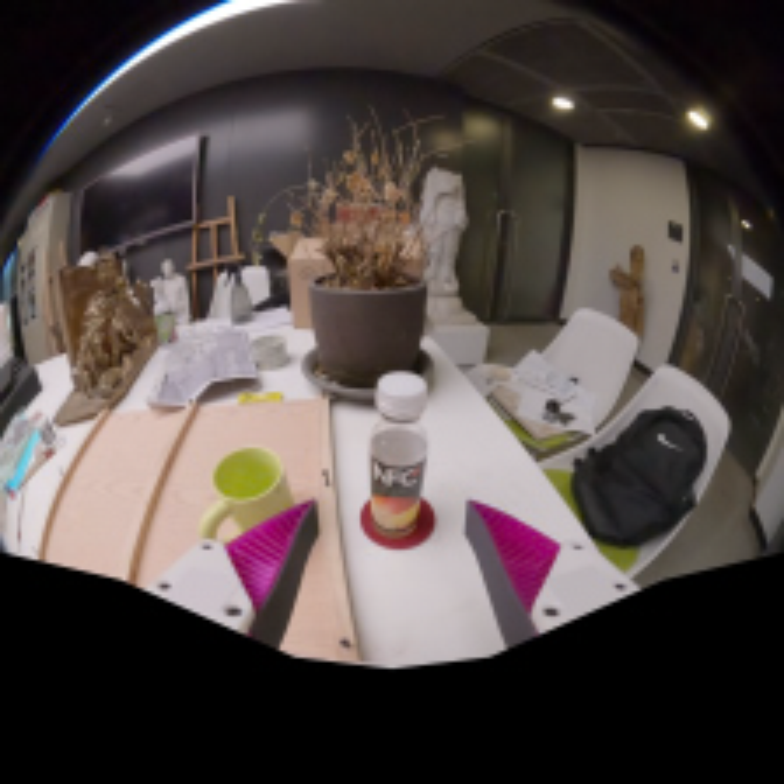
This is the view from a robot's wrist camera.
In comparison with the light green mug, is the dark red disc positioned left or right in the photo? Answer: Right
Is a finger opening of 9 cm wide enough for the small bottle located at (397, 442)? Answer yes or no. Answer: Yes
Determine if the small bottle sits right or left of the light green mug in the picture. Answer: Right
